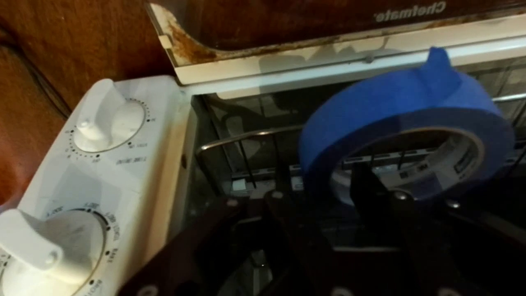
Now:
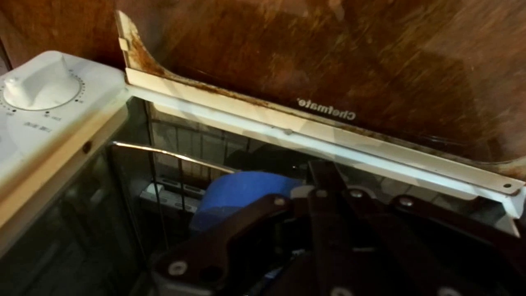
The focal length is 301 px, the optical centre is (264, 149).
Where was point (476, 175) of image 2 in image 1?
out of view
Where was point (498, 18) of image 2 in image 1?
out of view
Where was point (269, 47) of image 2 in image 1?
out of view
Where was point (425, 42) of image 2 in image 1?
out of view
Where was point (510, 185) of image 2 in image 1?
out of view
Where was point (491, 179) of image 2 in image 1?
out of view
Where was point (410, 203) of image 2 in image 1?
on the gripper
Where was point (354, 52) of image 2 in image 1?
out of view
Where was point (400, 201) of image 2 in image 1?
on the gripper
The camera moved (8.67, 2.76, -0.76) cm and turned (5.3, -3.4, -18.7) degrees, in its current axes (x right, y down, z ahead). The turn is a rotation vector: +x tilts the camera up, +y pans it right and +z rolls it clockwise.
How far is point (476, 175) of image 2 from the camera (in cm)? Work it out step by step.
In image 1: out of view, so can't triangulate
Depth ≈ 19.7 cm
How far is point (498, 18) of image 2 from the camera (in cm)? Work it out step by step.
In image 1: out of view, so can't triangulate
Depth ≈ 16.0 cm
